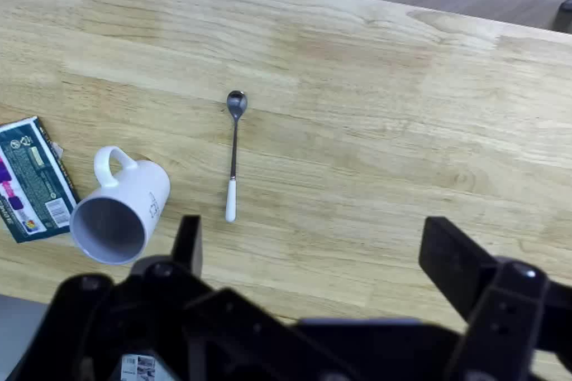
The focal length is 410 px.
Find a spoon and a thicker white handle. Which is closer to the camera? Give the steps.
Spoon: at (236, 101), depth ≈ 47.6 cm
Thicker white handle: at (231, 183), depth ≈ 52.7 cm
Depths: 47.6 < 52.7
Closer to the camera: spoon
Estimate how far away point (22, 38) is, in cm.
49.0
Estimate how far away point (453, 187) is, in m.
0.505
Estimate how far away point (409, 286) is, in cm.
56.9
